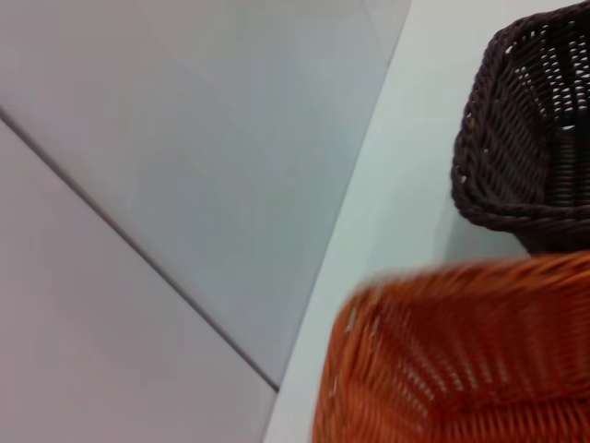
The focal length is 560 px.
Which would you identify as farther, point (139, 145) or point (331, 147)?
point (331, 147)

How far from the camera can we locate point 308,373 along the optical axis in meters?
0.44

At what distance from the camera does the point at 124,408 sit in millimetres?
313

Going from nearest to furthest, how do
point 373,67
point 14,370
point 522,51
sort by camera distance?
point 14,370, point 522,51, point 373,67

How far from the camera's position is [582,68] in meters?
0.46

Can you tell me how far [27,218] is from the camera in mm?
276

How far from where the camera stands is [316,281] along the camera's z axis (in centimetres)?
50.5

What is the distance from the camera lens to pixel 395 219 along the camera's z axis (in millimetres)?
518

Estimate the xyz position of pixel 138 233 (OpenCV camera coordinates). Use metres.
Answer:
(-0.088, 0.005, 0.332)

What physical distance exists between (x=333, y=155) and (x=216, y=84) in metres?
0.18

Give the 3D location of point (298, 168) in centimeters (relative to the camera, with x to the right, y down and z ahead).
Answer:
(0.8, -4.9, 49.3)

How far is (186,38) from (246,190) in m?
0.12

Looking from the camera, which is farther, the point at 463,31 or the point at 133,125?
the point at 463,31

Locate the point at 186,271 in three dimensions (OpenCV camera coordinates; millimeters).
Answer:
(-66, 31, 362)

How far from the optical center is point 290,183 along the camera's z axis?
0.48m

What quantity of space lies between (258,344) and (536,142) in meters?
0.28

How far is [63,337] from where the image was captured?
28.4 cm

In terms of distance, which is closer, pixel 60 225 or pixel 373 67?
pixel 60 225

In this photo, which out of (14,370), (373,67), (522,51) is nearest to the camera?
(14,370)

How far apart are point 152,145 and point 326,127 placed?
0.24m

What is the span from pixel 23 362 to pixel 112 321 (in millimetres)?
53

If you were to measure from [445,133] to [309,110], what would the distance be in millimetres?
145

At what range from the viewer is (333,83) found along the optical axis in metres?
0.56
